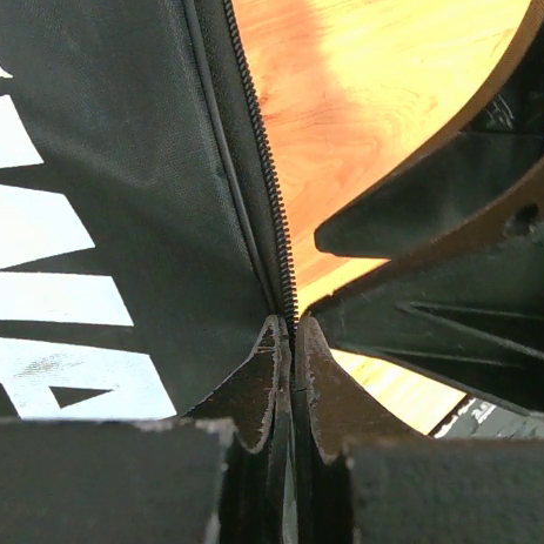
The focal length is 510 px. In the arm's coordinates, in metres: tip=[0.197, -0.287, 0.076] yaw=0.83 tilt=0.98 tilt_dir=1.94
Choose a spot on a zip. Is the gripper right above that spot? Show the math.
Zip: pixel (264, 168)
Going straight down, the gripper lands at: (236, 311)
Offset right in the image ~ -0.011 m (as if seen from straight overhead; perspective puts the point's pixel right of the landing spot)
Offset up in the image ~ 0.045 m
Image right, in the arm's axes = (cos(yaw), sin(yaw)) = (cos(0.83), sin(0.83)) = (0.675, 0.738)
Image up, in the arm's axes = (-sin(yaw), cos(yaw)) = (-0.738, 0.675)
Move = offset right * image right + offset up * image up = -0.011 * (0.675, 0.738) + 0.045 * (-0.738, 0.675) = (-0.041, 0.022) m
New position = tip + move = (0.197, -0.287) + (-0.041, 0.022) = (0.156, -0.265) m
Length of the move = sqrt((-0.041)**2 + 0.022**2) = 0.047 m
Lined up (within 0.02 m)? 0.047 >= 0.02, so no
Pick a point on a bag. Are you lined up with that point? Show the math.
Bag: pixel (40, 259)
Going straight down, the gripper lands at: (236, 311)
Offset right in the image ~ -0.060 m
Offset up in the image ~ 0.018 m
Image right, in the arm's axes = (cos(yaw), sin(yaw)) = (cos(0.83), sin(0.83)) = (0.675, 0.738)
Image up, in the arm's axes = (-sin(yaw), cos(yaw)) = (-0.738, 0.675)
Move = offset right * image right + offset up * image up = -0.060 * (0.675, 0.738) + 0.018 * (-0.738, 0.675) = (-0.054, -0.032) m
New position = tip + move = (0.197, -0.287) + (-0.054, -0.032) = (0.143, -0.319) m
Length of the move = sqrt((-0.054)**2 + (-0.032)**2) = 0.063 m
Lined up (within 0.02 m)? 0.063 >= 0.02, so no
